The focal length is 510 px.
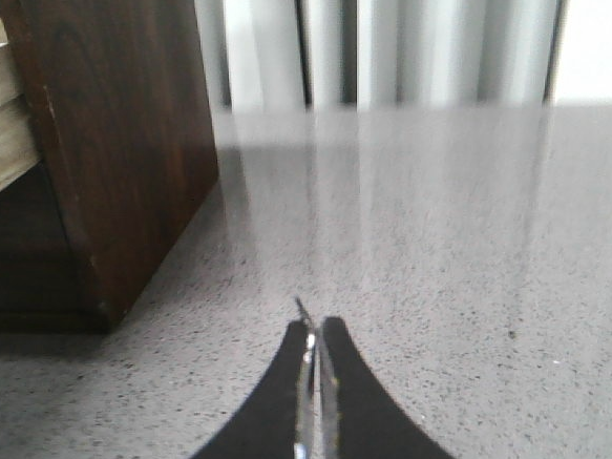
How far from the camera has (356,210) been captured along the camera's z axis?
17.92 inches

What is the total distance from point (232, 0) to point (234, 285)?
18.23 inches

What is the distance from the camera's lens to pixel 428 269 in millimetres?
363

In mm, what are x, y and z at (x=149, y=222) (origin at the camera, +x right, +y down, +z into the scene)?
(-111, -5, 369)

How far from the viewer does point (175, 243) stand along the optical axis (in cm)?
41.7

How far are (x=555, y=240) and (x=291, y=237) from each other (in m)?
0.203

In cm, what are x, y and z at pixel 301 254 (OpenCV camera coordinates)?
(-0.3, 1.9, 39.3)

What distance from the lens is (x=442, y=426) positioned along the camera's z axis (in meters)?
0.245

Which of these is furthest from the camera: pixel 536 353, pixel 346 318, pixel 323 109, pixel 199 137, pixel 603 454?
pixel 323 109

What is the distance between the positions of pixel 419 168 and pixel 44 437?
404 millimetres

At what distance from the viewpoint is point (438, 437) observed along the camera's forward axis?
24.0 centimetres

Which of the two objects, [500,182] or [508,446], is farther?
[500,182]

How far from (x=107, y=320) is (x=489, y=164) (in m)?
0.395

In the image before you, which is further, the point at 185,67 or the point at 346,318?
the point at 185,67

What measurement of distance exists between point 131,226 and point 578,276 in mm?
300

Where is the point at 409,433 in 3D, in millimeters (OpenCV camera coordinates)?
(14, 28, 72)

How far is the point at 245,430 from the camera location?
0.241 ft

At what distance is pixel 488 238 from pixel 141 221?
0.257m

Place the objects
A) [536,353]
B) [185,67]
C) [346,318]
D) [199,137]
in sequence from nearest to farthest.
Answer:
[536,353] → [346,318] → [185,67] → [199,137]

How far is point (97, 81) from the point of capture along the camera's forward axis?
11.61 inches

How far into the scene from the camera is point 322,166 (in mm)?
555

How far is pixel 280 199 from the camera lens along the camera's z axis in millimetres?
484

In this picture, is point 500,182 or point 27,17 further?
point 500,182
